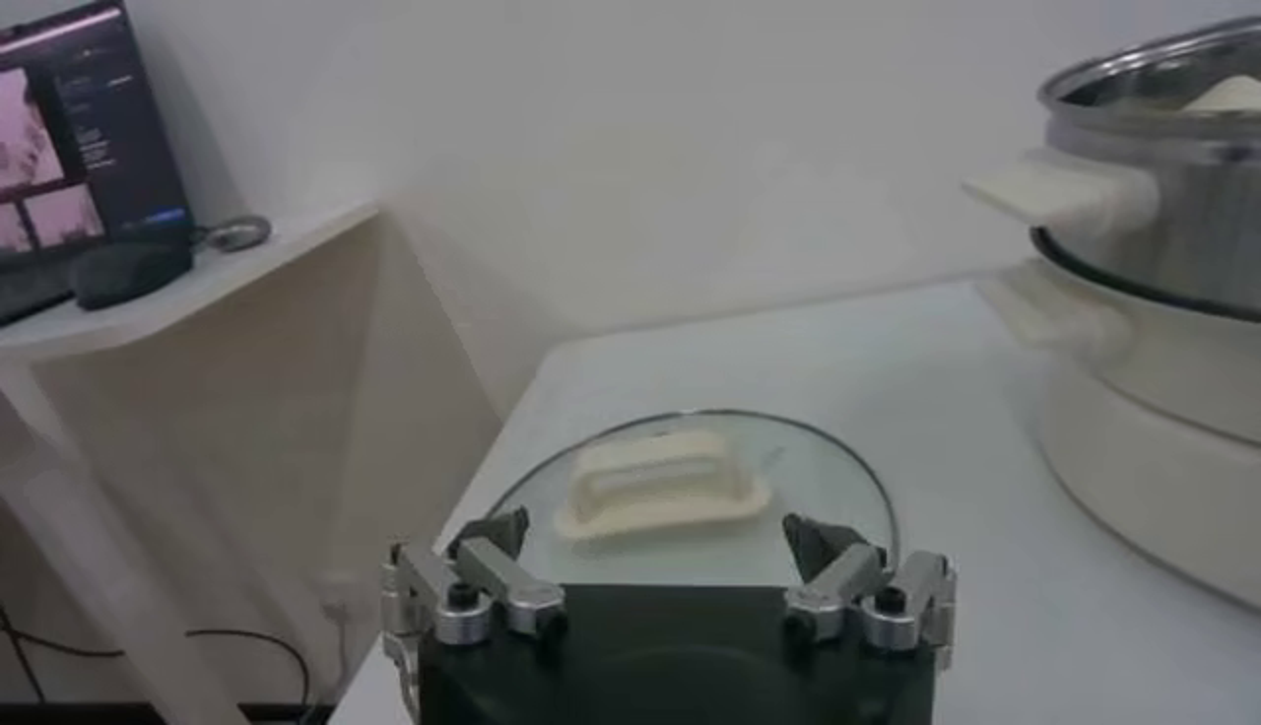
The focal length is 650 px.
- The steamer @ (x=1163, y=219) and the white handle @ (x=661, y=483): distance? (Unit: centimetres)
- The distance is about 27.3 centimetres.
